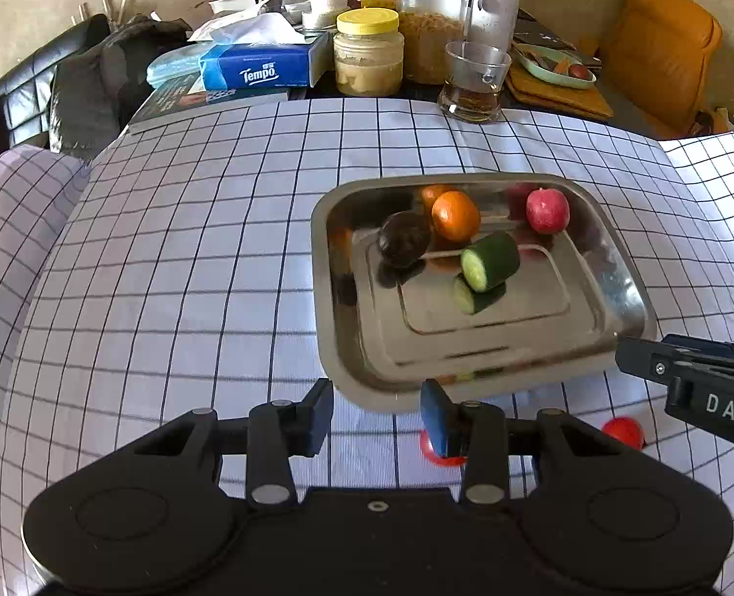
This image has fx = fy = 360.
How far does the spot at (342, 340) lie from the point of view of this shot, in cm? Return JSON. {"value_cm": 22.4}
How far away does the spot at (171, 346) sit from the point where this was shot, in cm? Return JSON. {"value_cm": 25.0}
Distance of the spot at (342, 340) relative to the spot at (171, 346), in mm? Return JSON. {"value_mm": 138}
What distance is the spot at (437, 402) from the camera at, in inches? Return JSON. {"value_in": 4.5}
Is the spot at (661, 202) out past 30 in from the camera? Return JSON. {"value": false}
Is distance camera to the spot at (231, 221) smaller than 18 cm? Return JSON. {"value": false}
